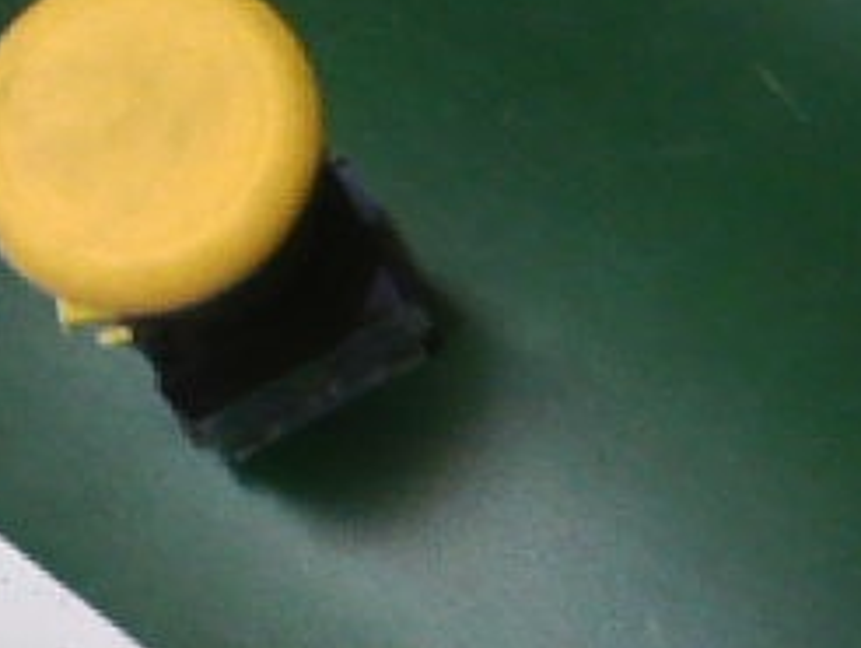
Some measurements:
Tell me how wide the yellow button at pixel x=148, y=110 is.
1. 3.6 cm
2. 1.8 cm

1

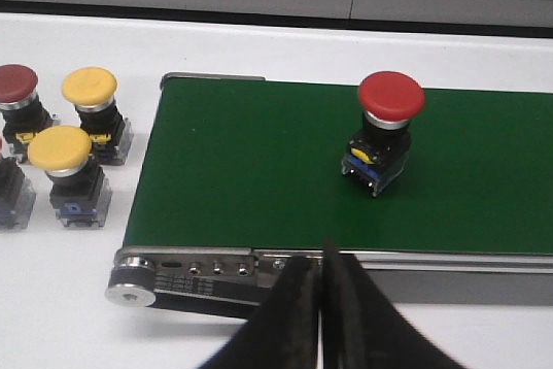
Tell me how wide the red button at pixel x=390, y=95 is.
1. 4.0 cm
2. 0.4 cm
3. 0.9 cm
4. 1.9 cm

1

